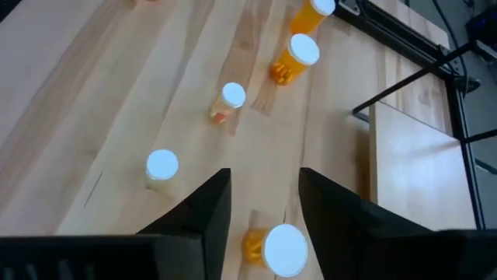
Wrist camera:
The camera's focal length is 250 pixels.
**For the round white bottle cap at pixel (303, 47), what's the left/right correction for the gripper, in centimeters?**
right by 6.2 cm

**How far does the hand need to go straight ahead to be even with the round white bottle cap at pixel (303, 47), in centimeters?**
25.7 cm

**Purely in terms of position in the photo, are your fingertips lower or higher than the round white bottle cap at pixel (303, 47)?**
lower

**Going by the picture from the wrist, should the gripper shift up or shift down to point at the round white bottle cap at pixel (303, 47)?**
up

